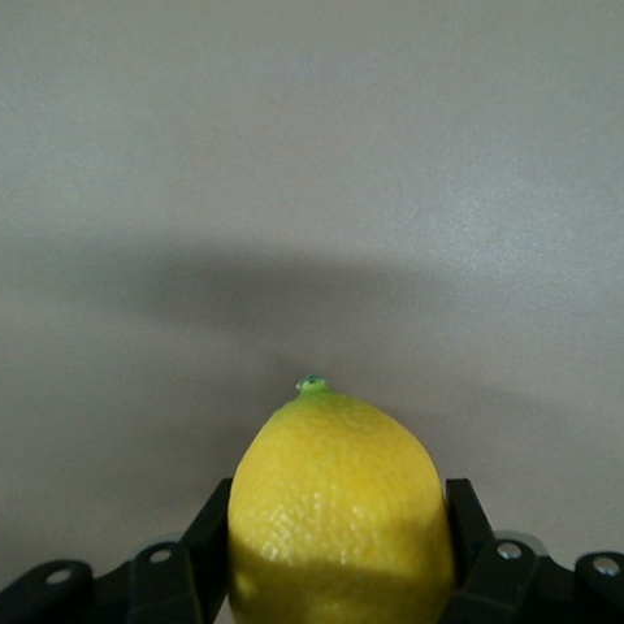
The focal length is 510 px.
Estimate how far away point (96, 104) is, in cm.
22.5
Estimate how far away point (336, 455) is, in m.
0.12
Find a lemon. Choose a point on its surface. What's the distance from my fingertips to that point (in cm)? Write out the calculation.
Where the fingertips would meet: at (346, 497), depth ≈ 16.4 cm
Lemon: at (338, 525), depth ≈ 11.1 cm
Forward = object depth - fingertip depth = 11.1 - 16.4 = -5.3 cm
Right of the fingertips ≈ 0.2 cm
Down from the fingertips ≈ -1.3 cm
Distance = √(forward² + right² + down²) = √((-5.3)² + 0.2² + (-1.3)²) = 5.5 cm
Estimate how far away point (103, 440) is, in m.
0.24
